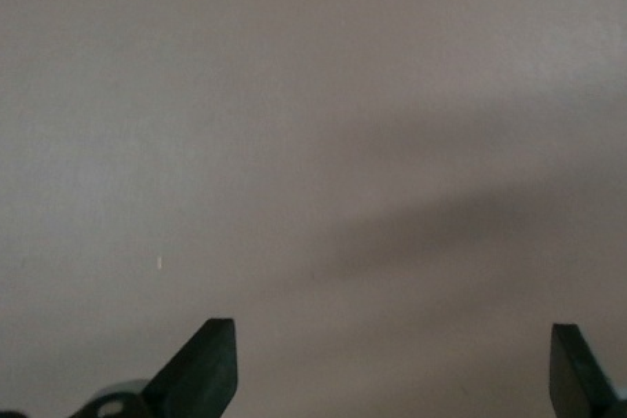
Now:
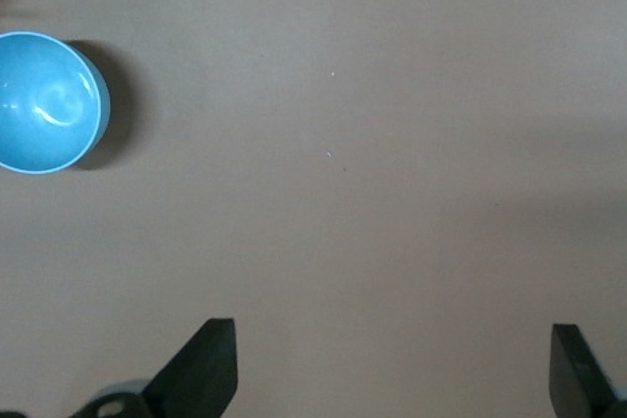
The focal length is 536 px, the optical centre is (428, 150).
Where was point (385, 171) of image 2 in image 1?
[279, 392]
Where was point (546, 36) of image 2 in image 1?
[477, 128]
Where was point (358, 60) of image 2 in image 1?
[197, 229]
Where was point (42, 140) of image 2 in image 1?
out of view
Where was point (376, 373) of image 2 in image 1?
out of view
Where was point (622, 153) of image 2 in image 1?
[615, 266]
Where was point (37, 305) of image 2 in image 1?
out of view
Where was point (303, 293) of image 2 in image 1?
out of view
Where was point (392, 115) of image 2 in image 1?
[271, 301]
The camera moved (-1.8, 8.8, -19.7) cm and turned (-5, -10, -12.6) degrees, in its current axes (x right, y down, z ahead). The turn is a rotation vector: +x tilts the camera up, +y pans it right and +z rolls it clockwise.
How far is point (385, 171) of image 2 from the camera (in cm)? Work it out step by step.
Match in image 1: (279, 392)
Lens distortion: small
With the camera's turn undone = (279, 392) rotated by (5, 10, 12.6) degrees = (338, 305)
Shift in y = 305 - 171 = 134 px
Pixels from centre = 305 - 150 = 155 px
Depth = (focal length · move down - pixels from centre · move ahead) / shift = (536 · 8.8 - 155 · (-19.7)) / 134 = (4716.8 - (-3053.5)) / 134 = 7770.3 / 134 = 58.0 cm
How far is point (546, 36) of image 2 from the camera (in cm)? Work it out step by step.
Match in image 1: (477, 128)
Lens distortion: small
With the camera's turn undone = (477, 128) rotated by (5, 10, 12.6) degrees = (583, 102)
Shift in y = 102 - 36 = 66 px
Pixels from centre = 102 - 150 = -48 px
Depth = (focal length · move down - pixels from centre · move ahead) / shift = (536 · 8.8 - (-48) · (-19.7)) / 66 = (4716.8 - 945.6) / 66 = 3771.2 / 66 = 57.1 cm
